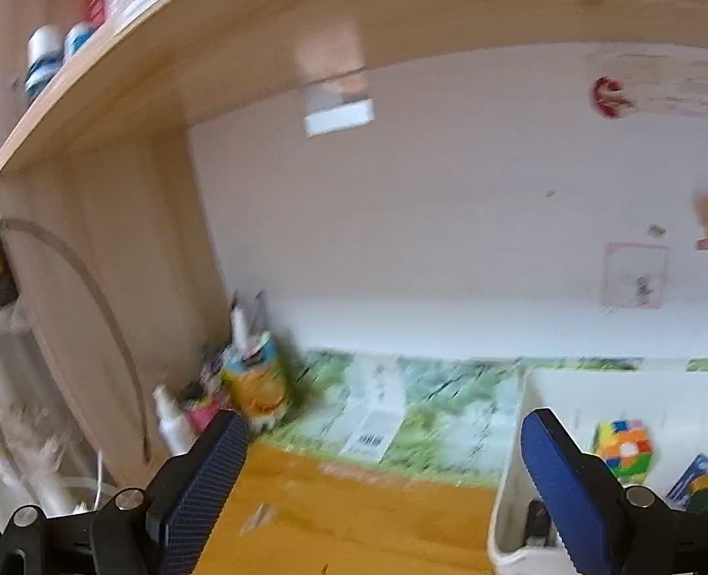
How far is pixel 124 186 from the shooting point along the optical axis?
43.4cm

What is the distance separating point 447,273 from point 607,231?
0.181 meters

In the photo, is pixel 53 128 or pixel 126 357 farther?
pixel 126 357

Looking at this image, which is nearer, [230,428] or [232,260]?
[230,428]

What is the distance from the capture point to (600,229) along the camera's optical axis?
1.135 ft

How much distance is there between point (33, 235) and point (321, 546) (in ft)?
1.447

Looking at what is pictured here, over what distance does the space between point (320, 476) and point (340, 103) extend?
0.433 metres

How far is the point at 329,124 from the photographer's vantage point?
0.432 metres

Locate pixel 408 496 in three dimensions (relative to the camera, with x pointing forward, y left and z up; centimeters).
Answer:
(39.8, -5.7, -22.8)

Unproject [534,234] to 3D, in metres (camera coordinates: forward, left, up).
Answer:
(0.380, -0.182, 0.055)

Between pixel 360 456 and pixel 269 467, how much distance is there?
0.396ft

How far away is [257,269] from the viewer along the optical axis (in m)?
0.558

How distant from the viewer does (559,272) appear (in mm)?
380

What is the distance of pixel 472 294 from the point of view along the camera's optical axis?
0.434m

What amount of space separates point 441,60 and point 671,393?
448mm

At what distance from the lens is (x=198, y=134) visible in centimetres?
51.4

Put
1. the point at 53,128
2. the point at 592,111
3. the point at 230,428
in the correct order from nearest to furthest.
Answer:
the point at 230,428, the point at 53,128, the point at 592,111

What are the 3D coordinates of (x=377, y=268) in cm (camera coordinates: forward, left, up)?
(47.4, -2.8, 2.3)

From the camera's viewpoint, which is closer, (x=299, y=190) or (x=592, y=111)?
(x=592, y=111)

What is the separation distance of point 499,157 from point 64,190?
465mm

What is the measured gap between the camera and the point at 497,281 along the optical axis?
0.415m

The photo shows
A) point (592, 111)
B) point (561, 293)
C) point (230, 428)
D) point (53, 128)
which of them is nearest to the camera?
point (230, 428)

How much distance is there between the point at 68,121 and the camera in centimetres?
24.0
